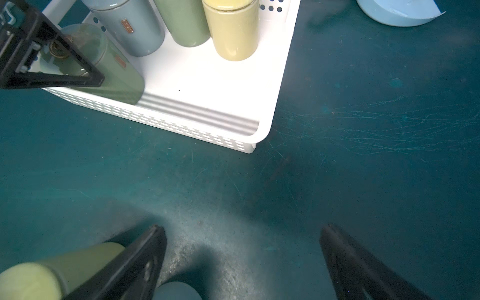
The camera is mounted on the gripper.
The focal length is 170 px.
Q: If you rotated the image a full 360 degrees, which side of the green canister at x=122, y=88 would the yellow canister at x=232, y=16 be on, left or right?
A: right
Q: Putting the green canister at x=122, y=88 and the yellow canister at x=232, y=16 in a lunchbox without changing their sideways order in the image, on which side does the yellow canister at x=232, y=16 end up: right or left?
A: right
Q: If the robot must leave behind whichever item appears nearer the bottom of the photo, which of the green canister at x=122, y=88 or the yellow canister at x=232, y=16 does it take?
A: the yellow canister
